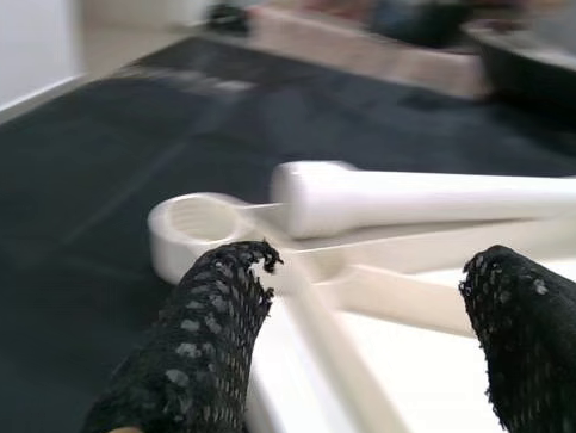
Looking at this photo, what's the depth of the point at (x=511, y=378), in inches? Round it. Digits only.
3
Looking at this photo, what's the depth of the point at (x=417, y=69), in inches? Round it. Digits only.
38
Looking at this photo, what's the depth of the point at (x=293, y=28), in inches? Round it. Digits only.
39
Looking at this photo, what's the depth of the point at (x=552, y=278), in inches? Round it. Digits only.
3
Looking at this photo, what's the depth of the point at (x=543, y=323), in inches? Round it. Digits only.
3
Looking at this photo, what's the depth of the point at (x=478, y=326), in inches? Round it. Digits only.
3
